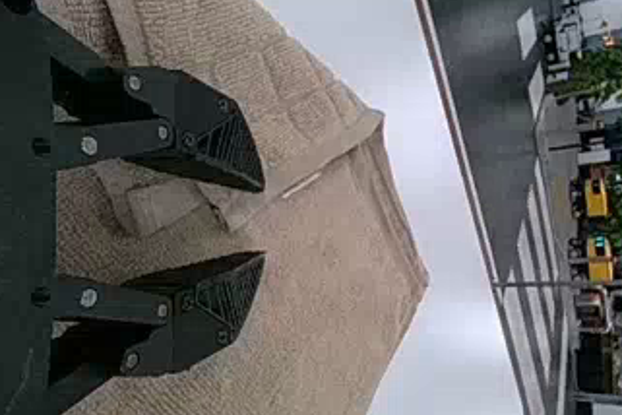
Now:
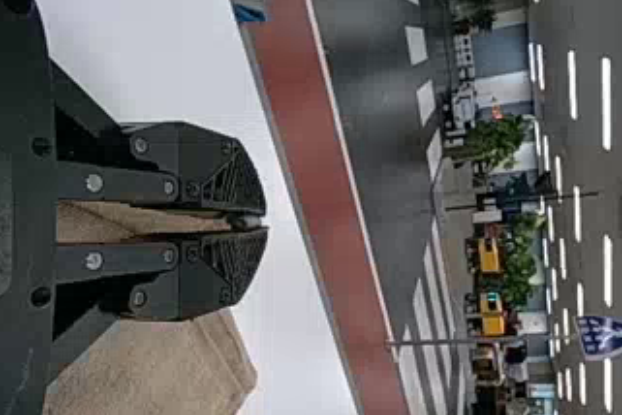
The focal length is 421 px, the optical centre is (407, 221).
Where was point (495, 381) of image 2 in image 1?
[601, 328]
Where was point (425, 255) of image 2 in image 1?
[528, 196]
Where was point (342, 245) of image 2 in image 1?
hidden
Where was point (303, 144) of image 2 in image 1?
hidden
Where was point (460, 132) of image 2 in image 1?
[563, 65]
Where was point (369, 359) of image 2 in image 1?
hidden
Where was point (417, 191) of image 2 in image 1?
[518, 129]
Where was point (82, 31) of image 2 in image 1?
out of view
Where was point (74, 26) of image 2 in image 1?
out of view
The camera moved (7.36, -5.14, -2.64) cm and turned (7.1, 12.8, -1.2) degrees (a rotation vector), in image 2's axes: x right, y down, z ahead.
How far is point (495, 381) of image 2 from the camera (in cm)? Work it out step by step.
In image 1: (601, 328)
Lens distortion: small
With the camera's turn undone = (601, 328) rotated by (-7.1, -12.8, 1.2) degrees = (498, 379)
Shift in x = 498 - 495 = 3 px, too small to triangulate
Estimated depth ≈ 818.2 cm
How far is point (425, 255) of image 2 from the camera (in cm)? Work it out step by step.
In image 1: (528, 196)
Lens distortion: small
With the camera's turn undone = (528, 196) rotated by (-7.1, -12.8, 1.2) degrees = (431, 250)
Shift in x = 431 - 425 = 6 px, too small to triangulate
Estimated depth ≈ 570.4 cm
